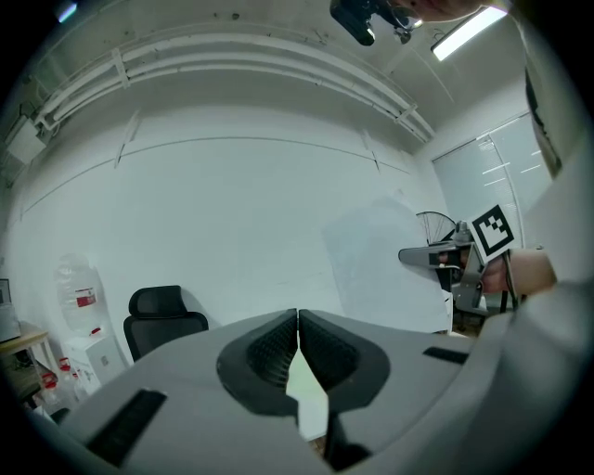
[INFO] distance to the point at (253, 134) minus distance to the point at (225, 184): 0.128 metres
[INFO] the point at (168, 217) distance from lens: 0.695 metres
[INFO] measured depth of the point at (191, 234): 0.736 metres
[INFO] the point at (214, 121) depth estimate: 0.885 metres
[INFO] the point at (324, 259) camera range: 0.993 metres
[INFO] direct distance the point at (225, 184)–the point at (191, 234): 0.392 metres
[INFO] the point at (241, 151) observed depth: 0.923 metres
[INFO] direct distance the point at (168, 217)–the point at (241, 151): 0.694 metres
